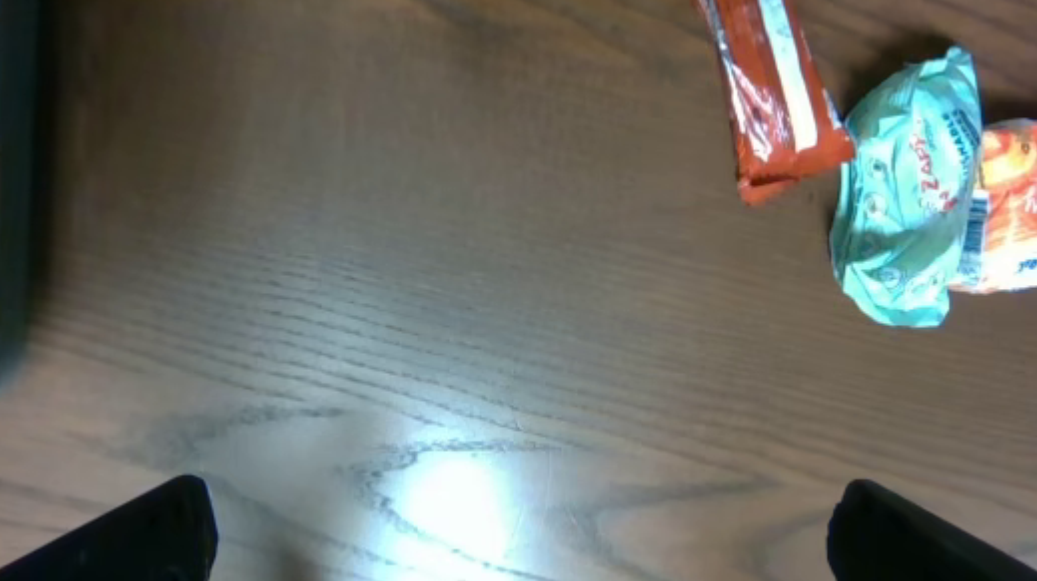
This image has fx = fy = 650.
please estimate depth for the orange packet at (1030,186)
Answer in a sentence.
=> It's 0.273 m away.
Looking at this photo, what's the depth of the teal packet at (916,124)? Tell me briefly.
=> Maybe 0.261 m.
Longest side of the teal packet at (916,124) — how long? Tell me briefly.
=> Probably 0.113 m.
